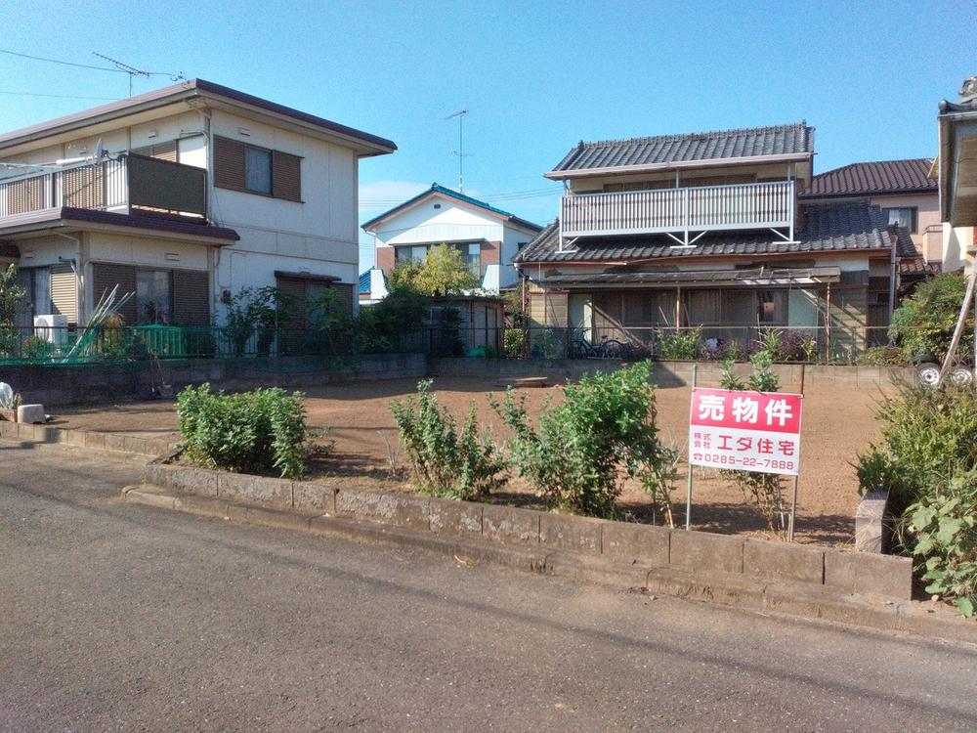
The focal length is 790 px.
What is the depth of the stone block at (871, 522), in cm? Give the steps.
Endpoints: (871, 492), (870, 553)
Physical size ~ 36.3 cm
Size in pixels = sqrt((871 - 870)**2 + (553 - 492)**2) = 61 px
Distance from the camera = focal length * physical size / size in pixels = 790 * 36.3 / 61 = 470.1 cm
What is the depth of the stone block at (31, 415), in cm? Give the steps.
Endpoints: (16, 416), (46, 416)
Physical size ~ 40.9 cm
Size in pixels = 46 - 16 = 30 px
Distance from the camera = focal length * physical size / size in pixels = 790 * 40.9 / 30 = 1077.0 cm
